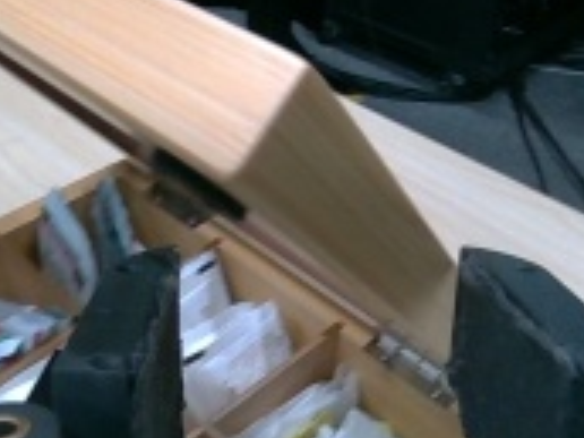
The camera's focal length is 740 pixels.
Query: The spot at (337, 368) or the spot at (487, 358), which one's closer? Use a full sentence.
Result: Of the spot at (337, 368) and the spot at (487, 358), the one nearer the lens is the spot at (487, 358).
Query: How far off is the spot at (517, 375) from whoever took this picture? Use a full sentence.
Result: The depth of the spot at (517, 375) is 7.6 cm.
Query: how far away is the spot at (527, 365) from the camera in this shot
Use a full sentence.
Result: The range from the camera to the spot at (527, 365) is 7.4 cm.
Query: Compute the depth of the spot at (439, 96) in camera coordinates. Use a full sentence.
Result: In this image, the depth of the spot at (439, 96) is roughly 181.3 cm.
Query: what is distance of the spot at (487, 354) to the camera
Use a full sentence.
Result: From the viewpoint of this photo, the spot at (487, 354) is 8.2 cm away.
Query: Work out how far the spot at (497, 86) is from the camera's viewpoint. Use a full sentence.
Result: The estimated depth of the spot at (497, 86) from the camera is 186.7 cm.
